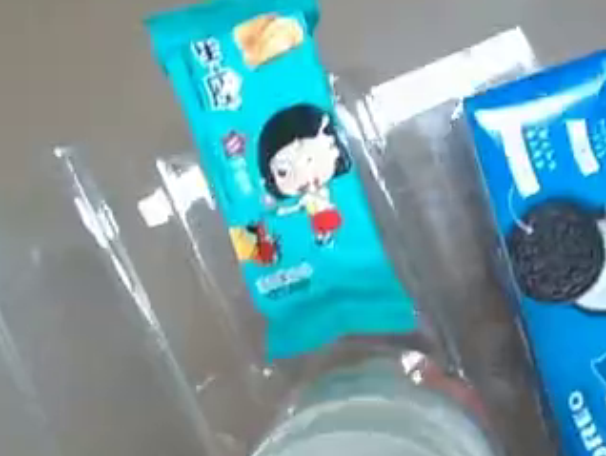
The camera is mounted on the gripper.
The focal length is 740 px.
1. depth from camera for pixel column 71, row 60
Roughly 0.385 metres.
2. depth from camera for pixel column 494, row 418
Roughly 0.360 metres.
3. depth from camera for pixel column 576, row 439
Roughly 0.276 metres.
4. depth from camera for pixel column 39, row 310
Roughly 0.390 metres.
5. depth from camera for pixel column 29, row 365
Roughly 0.392 metres.
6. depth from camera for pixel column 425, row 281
Roughly 0.364 metres.
